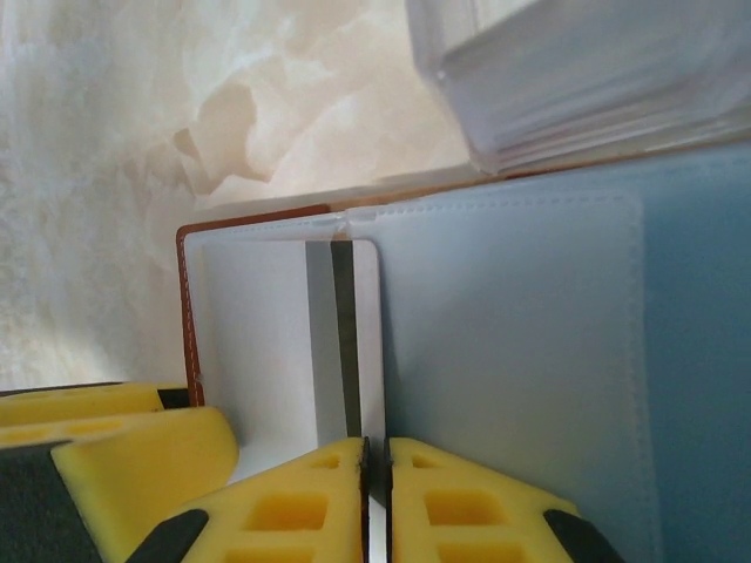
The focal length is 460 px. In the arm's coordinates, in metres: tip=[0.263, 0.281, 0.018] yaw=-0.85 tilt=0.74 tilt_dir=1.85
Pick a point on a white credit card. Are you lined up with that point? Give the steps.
White credit card: pixel (366, 341)
Going straight down, the gripper lands at: (405, 443)
Offset right in the picture: about -0.002 m
Offset up in the picture: about 0.025 m
Picture right, in the arm's axes = (cos(yaw), sin(yaw)) = (cos(-0.85), sin(-0.85)) = (0.660, -0.751)
Picture up, in the arm's axes = (-sin(yaw), cos(yaw)) = (0.751, 0.660)
Move = offset right * picture right + offset up * picture up = -0.002 * (0.660, -0.751) + 0.025 * (0.751, 0.660) = (0.017, 0.018) m
Target = tip + move = (0.263, 0.281) + (0.017, 0.018) = (0.280, 0.299) m
Distance to move = sqrt(0.017^2 + 0.018^2) = 0.025 m
Lined up (within 0.02 m)? 0.025 >= 0.02, so no
